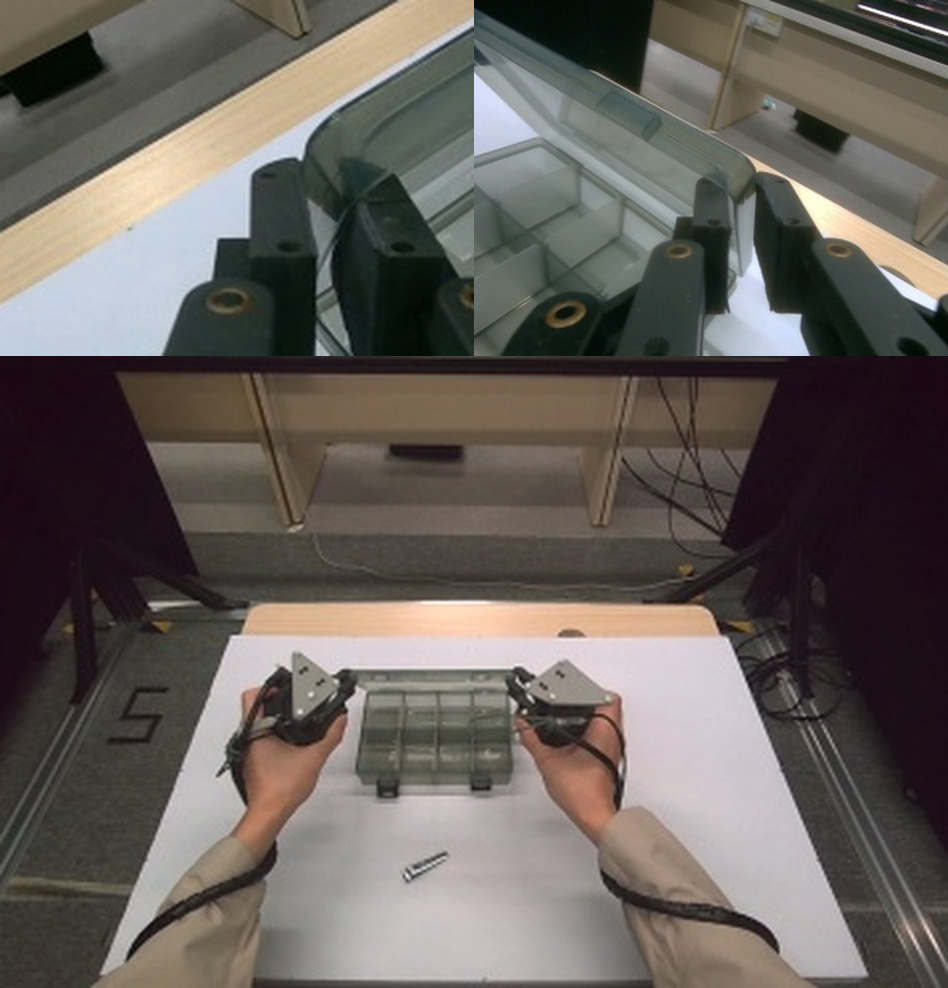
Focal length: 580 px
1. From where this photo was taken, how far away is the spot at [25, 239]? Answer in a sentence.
The z-distance from the camera to the spot at [25, 239] is 1.3 ft.
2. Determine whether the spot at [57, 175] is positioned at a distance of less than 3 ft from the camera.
Nope.
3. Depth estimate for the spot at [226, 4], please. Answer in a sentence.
The distance between the lens and the spot at [226, 4] is 7.0 ft.
